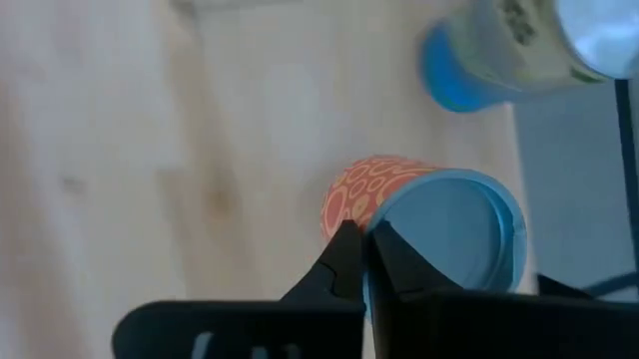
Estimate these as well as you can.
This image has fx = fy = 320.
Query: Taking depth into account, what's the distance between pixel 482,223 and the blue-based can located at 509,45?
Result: ~3.4 inches
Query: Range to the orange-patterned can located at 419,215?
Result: ~4.8 inches
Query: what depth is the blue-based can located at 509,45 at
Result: ~5.8 inches
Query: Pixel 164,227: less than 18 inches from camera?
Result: yes
